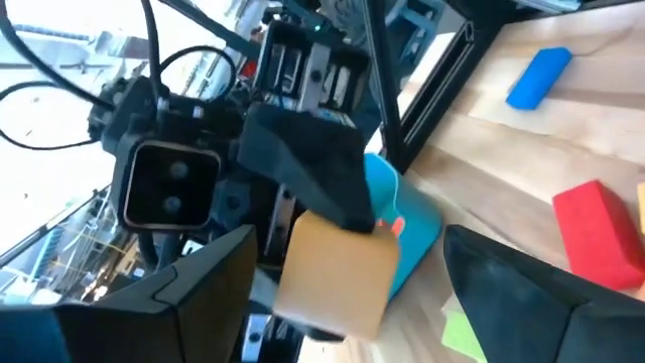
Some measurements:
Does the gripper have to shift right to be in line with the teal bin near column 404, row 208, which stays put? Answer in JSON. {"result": true}
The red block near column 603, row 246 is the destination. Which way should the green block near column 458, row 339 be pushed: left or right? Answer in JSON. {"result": "right"}
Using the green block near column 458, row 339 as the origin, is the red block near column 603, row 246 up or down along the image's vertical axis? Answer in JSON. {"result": "up"}
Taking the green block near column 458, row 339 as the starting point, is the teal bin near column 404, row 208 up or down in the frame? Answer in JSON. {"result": "up"}
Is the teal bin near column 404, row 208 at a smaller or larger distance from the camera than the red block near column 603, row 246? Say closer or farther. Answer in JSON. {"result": "farther"}
